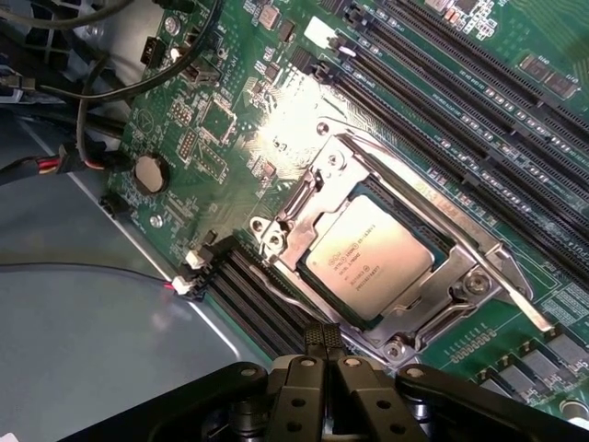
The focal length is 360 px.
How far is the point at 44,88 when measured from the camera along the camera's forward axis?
16.0cm

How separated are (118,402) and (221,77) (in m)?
0.147

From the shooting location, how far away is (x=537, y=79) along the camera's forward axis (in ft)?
0.359

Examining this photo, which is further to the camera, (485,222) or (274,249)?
(274,249)

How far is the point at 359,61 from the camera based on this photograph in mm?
130

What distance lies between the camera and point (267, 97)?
0.508 ft

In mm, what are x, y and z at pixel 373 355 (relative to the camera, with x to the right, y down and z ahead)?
(35, 58, 159)

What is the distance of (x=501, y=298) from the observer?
13.0cm

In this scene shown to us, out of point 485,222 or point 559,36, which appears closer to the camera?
point 559,36

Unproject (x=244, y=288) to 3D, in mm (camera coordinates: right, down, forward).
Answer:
(-25, 33, 186)

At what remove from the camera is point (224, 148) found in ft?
0.567

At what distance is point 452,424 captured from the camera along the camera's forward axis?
0.282ft

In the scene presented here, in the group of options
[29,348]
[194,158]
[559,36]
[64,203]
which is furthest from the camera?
[64,203]

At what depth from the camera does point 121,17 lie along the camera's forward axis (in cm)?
19.8

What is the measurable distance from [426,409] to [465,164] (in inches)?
3.14

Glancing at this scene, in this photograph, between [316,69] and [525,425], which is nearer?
[525,425]

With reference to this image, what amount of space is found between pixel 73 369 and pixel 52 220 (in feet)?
0.283

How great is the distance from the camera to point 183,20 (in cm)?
16.4

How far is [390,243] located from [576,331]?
0.069 meters

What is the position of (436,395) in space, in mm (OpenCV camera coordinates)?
(35, 42, 88)

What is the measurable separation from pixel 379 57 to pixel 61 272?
0.173 m

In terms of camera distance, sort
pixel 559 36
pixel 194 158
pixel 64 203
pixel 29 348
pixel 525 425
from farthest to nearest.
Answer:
pixel 64 203
pixel 194 158
pixel 29 348
pixel 559 36
pixel 525 425

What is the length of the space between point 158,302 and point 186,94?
108mm
